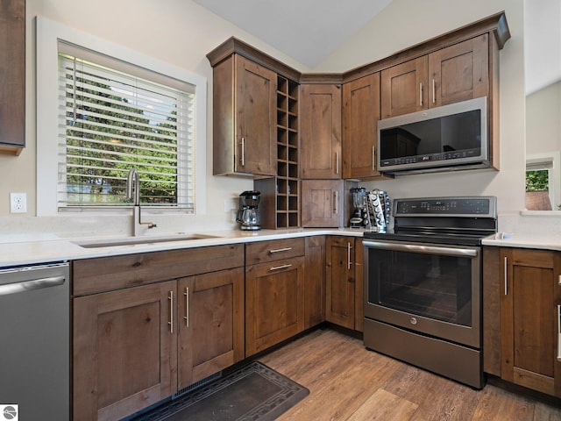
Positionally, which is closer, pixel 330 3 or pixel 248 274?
pixel 248 274

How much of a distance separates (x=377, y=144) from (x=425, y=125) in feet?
1.40

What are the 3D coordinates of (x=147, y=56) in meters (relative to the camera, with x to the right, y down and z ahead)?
(-0.96, -1.12, 2.18)

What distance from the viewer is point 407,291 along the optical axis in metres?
2.12

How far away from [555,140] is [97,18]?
3.32 metres

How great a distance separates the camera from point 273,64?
105 inches

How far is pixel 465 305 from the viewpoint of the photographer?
186 cm

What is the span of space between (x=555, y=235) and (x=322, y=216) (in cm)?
173

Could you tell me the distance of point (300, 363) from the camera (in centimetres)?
208

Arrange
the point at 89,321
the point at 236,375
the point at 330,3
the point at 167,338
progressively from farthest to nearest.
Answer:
the point at 330,3, the point at 236,375, the point at 167,338, the point at 89,321

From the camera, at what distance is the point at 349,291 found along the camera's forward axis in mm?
2473

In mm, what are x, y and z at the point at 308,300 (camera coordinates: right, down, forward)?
(233, 735, 2453)

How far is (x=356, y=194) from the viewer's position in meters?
3.01

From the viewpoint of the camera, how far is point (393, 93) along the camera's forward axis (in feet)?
8.50

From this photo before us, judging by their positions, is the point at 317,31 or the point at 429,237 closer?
the point at 429,237

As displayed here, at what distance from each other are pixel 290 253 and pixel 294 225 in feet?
2.23

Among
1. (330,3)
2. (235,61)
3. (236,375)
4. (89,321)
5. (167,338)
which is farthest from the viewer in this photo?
(330,3)

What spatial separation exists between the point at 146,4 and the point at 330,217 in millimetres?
2272

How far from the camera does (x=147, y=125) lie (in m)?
2.26

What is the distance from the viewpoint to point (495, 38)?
2160 mm

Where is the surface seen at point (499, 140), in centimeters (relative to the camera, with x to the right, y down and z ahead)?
(168, -54, 231)

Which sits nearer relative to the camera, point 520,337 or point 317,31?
point 520,337

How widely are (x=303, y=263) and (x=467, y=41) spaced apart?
2.05 metres
